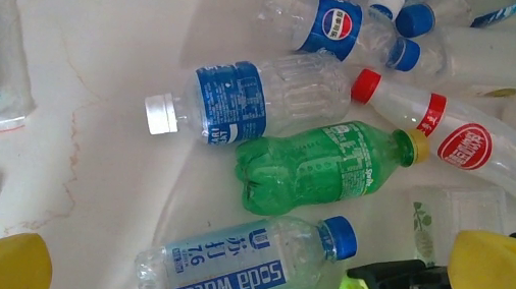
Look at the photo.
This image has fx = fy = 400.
Prompt: Does moving the crushed green bottle at column 313, row 166 rightward, as the camera sees it, eat into the gap between it and the red-capped bottle at column 457, row 137?
Response: yes

Prompt: Reading the picture as a north-up map, is the blue-labelled bottle at column 242, row 102 further south than the crushed green bottle at column 313, row 166?
Response: no

Prompt: If the image were spun a whole turn in its own plane, would the blue-labelled bottle at column 242, row 102 lie to the left or right of the red-capped bottle at column 457, row 137?
Response: left

Prompt: Reading the picture as a north-up map, is the crushed green bottle at column 313, row 166 further south than the blue-labelled bottle at column 242, row 102?
Response: yes

